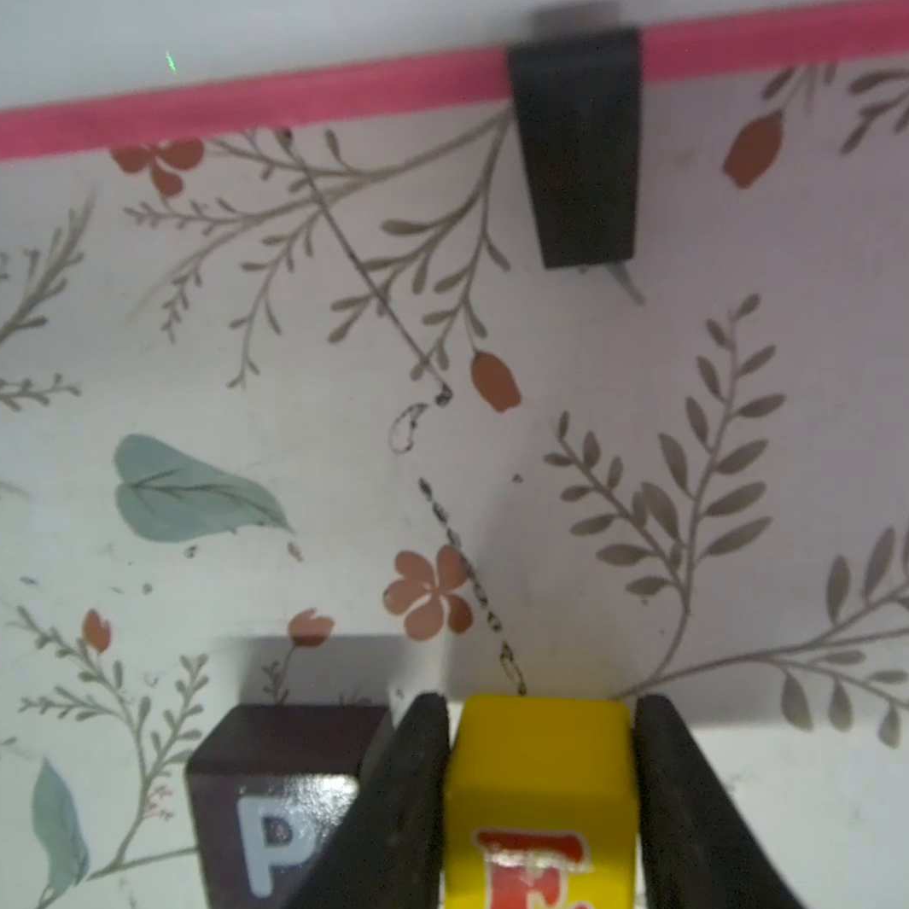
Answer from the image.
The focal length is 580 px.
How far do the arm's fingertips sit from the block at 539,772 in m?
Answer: 0.011 metres
